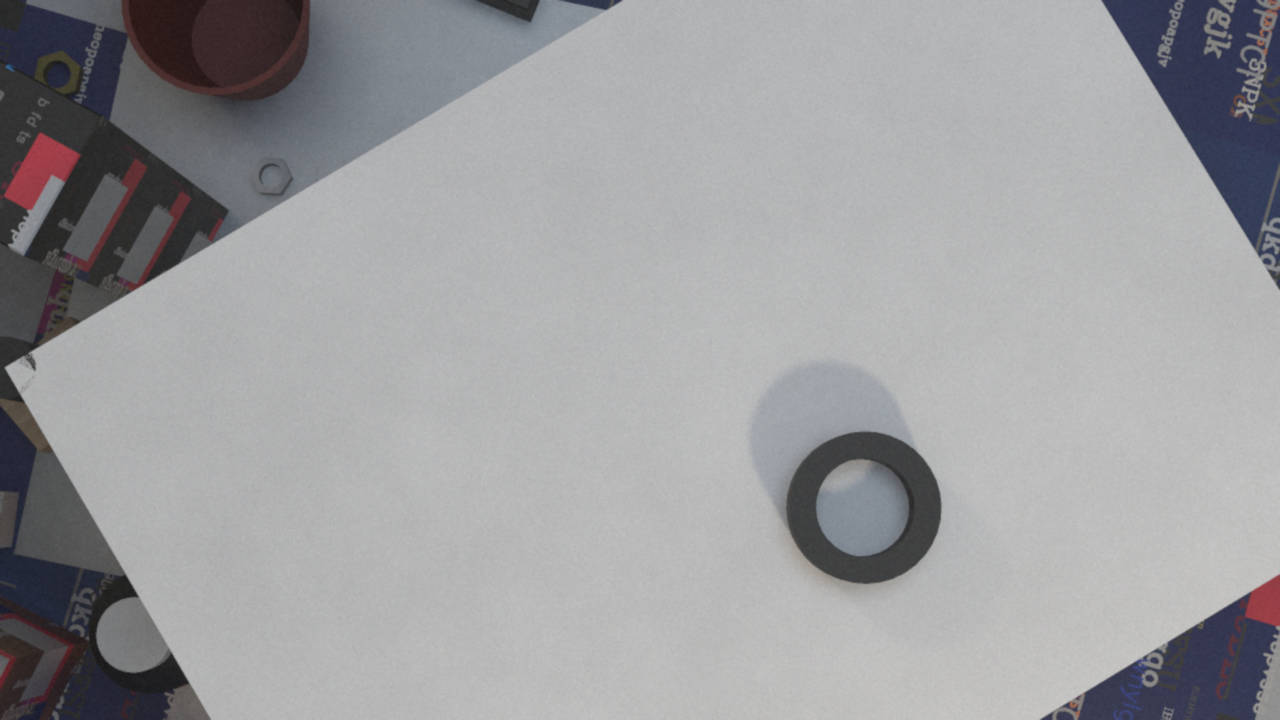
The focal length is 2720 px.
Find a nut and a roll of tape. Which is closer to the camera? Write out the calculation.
Nut: at (56, 60), depth ~ 122.6 cm
Roll of tape: at (913, 484), depth ~ 88.2 cm
Depths: 88.2 < 122.6
Answer: roll of tape
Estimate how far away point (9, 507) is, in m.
1.21
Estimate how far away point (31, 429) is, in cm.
120.6
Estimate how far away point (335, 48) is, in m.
1.24
